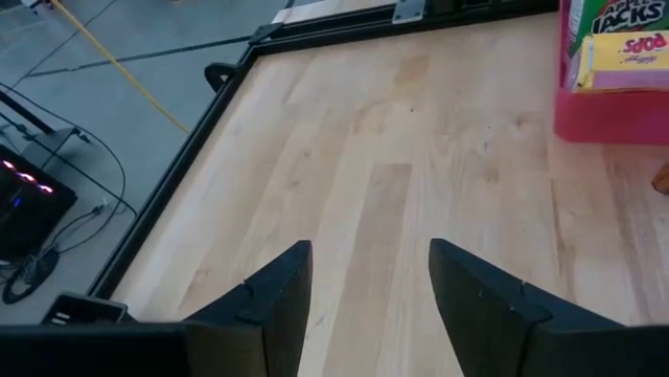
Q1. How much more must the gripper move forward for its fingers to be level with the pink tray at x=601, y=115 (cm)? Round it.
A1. roughly 22 cm

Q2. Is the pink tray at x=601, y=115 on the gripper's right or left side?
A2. right

